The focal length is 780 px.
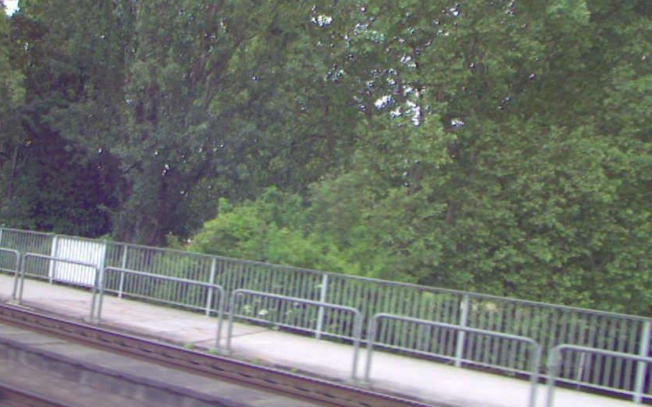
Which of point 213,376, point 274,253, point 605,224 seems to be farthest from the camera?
point 605,224

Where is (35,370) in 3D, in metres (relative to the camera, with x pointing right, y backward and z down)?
(-2.74, -6.94, 1.52)

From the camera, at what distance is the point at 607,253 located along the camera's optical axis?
30934 mm

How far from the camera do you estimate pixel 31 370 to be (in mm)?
6971

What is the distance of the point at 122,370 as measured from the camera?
21.5ft

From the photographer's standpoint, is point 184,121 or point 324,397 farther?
point 184,121

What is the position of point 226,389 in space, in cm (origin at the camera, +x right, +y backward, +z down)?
(-83, -642, 150)

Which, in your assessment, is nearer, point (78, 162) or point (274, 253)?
point (274, 253)

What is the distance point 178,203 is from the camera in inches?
994

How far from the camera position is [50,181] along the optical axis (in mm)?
25877

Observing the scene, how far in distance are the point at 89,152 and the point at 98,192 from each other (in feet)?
13.9

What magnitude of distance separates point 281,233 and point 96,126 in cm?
1295

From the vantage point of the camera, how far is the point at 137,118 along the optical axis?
2661 cm

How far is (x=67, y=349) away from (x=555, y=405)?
6.15 m

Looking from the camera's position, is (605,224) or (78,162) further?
(605,224)

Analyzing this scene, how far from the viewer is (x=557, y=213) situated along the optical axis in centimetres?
2749

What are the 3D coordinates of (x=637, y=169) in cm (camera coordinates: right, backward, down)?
(997, -2839, -102)

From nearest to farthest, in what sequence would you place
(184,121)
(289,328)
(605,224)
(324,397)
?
(324,397) < (289,328) < (184,121) < (605,224)

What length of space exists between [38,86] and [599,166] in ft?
68.9

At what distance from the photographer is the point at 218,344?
448 inches

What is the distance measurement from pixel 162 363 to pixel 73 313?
18.9ft

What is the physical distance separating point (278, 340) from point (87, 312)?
11.4ft

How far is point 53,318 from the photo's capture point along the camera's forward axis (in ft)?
35.9
